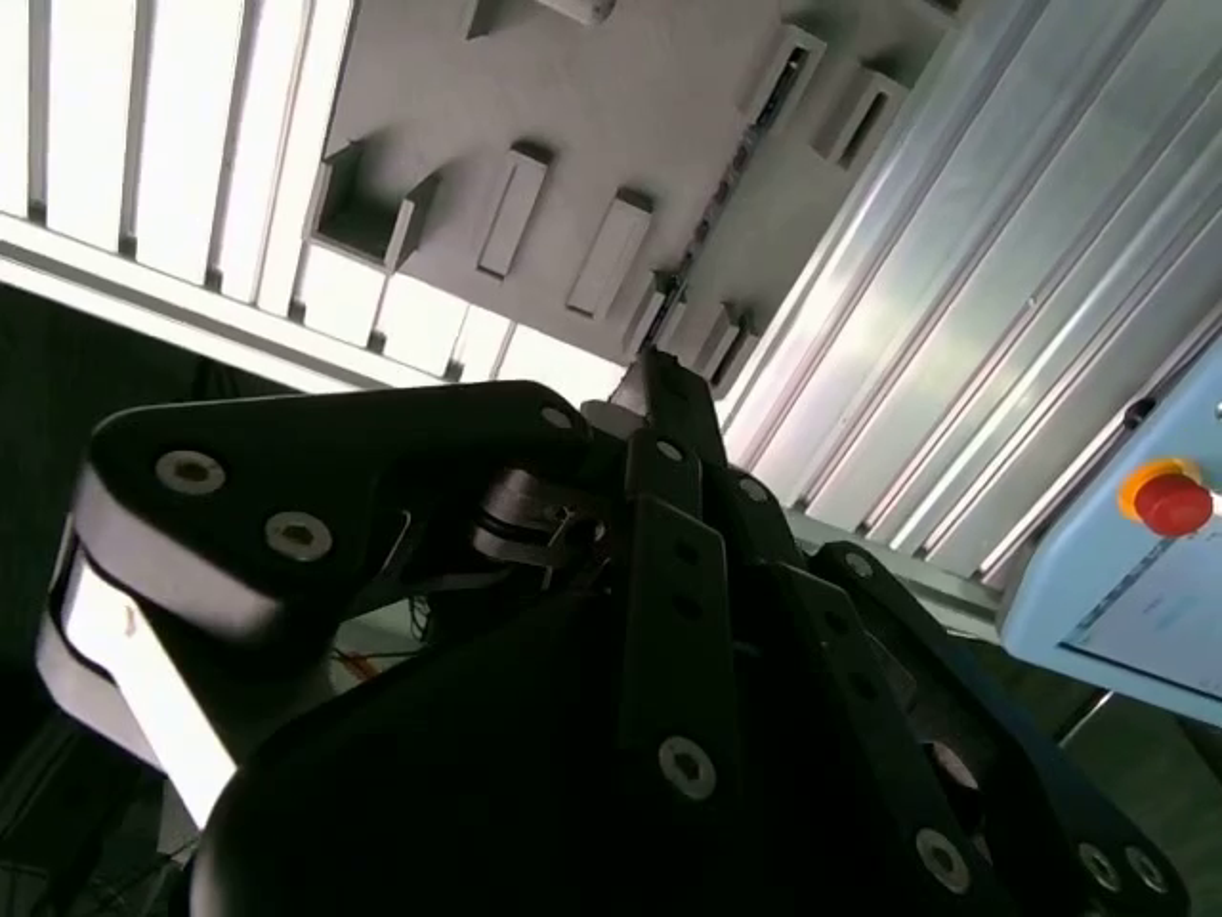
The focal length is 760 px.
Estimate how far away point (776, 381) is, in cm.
37.3
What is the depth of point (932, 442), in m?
0.389
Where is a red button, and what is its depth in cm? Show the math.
Location: (1173, 505)
Opposite edges: (1173, 474), (1173, 537)
Size in pixels = 537 - 474 = 63 px
Actual size ≈ 3.0 cm
Distance from the camera = focal length × actual size / size in pixels = 760 × 3.0 / 63 = 36.2 cm
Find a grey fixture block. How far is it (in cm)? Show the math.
Location: (625, 224)
Opposite edges: (585, 313), (639, 195)
Size in pixels = √((639 - 585)² + (313 - 195)²) = 130 px
Actual size ≈ 5.6 cm
Distance from the camera = focal length × actual size / size in pixels = 760 × 5.6 / 130 = 32.7 cm
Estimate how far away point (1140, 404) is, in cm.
36.1
